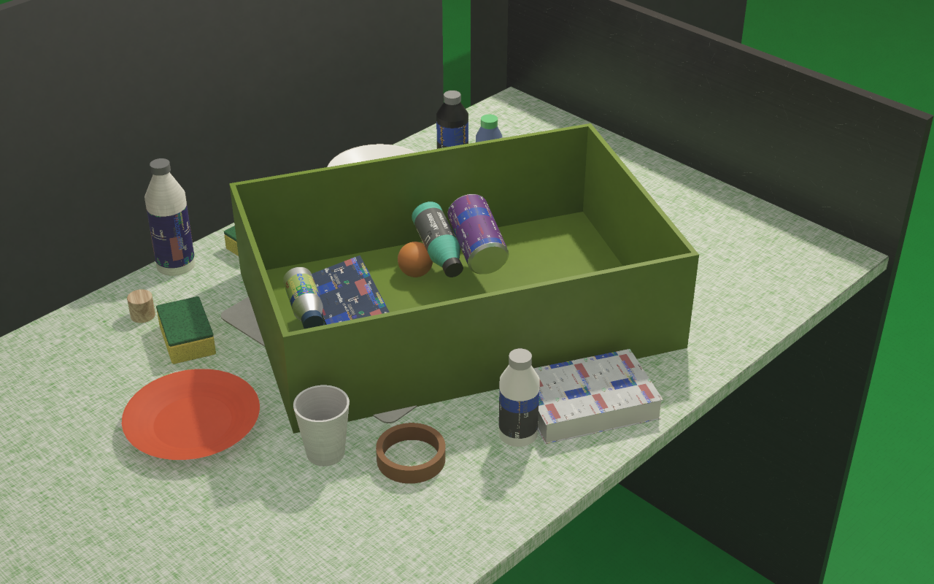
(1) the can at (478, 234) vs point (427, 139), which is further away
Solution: point (427, 139)
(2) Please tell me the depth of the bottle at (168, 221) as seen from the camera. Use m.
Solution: 2.06
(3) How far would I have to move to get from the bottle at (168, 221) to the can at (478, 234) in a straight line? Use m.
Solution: 0.49
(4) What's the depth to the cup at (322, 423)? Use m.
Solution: 1.71
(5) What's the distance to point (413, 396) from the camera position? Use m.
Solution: 1.85
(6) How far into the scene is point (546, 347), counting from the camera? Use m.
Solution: 1.88
